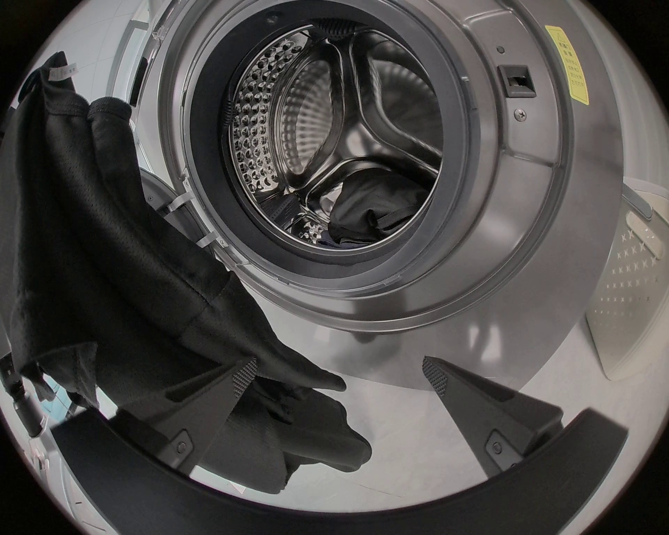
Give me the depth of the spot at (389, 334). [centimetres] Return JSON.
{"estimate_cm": 22.5}

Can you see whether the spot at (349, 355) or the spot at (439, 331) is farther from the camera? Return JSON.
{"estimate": "spot at (349, 355)"}

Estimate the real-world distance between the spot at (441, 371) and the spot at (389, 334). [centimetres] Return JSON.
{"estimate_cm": 15.4}

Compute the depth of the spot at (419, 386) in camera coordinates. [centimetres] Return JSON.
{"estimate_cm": 30.8}

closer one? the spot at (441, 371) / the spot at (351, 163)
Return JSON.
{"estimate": "spot at (441, 371)"}

